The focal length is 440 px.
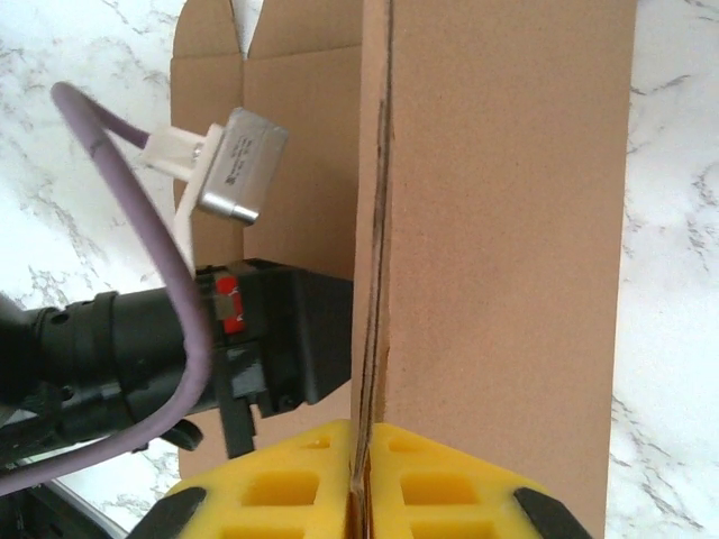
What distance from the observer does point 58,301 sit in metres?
0.336

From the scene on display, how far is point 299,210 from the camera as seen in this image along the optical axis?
265 millimetres

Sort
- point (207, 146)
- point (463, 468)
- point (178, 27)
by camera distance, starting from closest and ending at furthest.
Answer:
point (463, 468), point (207, 146), point (178, 27)

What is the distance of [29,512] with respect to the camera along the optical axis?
0.348m

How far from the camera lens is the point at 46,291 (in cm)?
34.0

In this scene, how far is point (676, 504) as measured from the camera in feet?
0.688

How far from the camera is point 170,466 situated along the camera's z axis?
0.311 m

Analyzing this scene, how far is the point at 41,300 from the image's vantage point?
343 millimetres

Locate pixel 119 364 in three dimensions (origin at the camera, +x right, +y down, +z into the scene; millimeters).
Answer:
(-88, 33, 161)

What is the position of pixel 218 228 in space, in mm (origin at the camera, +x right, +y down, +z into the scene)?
(-90, -29, 283)

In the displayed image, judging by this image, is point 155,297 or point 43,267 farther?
point 43,267

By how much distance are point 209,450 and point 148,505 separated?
0.083 metres

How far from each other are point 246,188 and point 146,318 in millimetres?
63

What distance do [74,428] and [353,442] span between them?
0.131m

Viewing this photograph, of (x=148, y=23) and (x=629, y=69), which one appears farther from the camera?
(x=148, y=23)

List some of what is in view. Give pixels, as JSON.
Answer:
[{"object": "wall panel", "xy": [494, 225]}]

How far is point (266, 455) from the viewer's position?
0.074 metres

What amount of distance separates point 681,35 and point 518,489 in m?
0.227
